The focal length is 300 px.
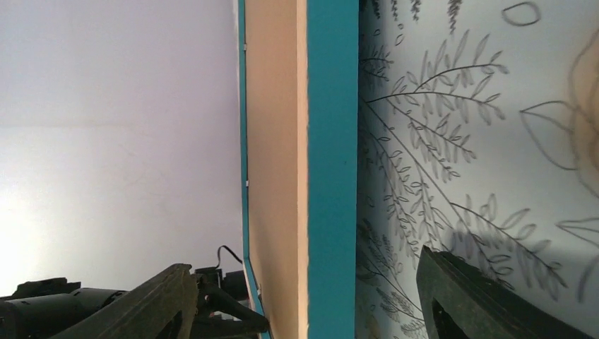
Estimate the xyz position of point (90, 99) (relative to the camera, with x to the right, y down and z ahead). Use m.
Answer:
(-0.520, -0.180, 0.741)

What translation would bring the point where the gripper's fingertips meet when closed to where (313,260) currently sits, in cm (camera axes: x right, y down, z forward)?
(0.3, -0.1, 1.7)

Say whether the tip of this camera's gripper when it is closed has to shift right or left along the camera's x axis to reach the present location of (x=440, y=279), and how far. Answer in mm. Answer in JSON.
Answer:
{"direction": "right", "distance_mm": 35}

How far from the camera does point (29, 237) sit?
0.765 metres

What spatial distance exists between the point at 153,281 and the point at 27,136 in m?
0.900

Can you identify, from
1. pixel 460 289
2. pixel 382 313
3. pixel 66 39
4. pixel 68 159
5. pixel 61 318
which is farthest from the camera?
pixel 68 159

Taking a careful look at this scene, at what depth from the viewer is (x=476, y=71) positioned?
0.253ft

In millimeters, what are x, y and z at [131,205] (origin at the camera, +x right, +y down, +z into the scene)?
(-469, 93, 832)

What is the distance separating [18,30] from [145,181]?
1.411 feet

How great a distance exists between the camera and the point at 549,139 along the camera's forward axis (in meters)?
0.061

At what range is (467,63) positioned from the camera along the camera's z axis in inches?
3.13

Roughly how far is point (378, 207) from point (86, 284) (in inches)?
39.44

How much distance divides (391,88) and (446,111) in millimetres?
31

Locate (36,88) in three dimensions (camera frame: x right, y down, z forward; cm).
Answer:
(-62.2, -19.6, 70.6)

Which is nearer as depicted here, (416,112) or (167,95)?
(416,112)

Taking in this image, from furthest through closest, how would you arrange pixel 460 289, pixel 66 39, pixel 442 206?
pixel 66 39 → pixel 442 206 → pixel 460 289

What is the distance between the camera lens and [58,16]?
687 mm

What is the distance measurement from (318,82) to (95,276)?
992 millimetres

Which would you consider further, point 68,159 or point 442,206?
point 68,159

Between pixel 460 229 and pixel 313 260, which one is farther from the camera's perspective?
pixel 313 260

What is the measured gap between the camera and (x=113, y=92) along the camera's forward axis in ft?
2.471

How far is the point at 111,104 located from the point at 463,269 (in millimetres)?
877

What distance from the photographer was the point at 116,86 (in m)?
0.752

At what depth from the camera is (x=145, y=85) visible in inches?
30.30

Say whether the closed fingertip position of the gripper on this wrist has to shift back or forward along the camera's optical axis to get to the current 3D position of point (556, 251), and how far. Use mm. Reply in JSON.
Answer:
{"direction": "back", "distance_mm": 33}

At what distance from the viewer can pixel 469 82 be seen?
0.262 feet

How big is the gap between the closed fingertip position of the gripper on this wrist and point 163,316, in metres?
0.042
